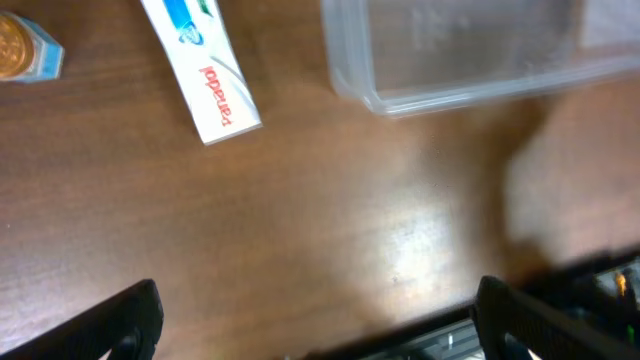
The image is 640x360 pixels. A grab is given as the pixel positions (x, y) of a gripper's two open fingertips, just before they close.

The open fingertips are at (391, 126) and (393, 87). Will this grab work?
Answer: Yes

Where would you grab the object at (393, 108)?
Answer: [[416, 89], [416, 119]]

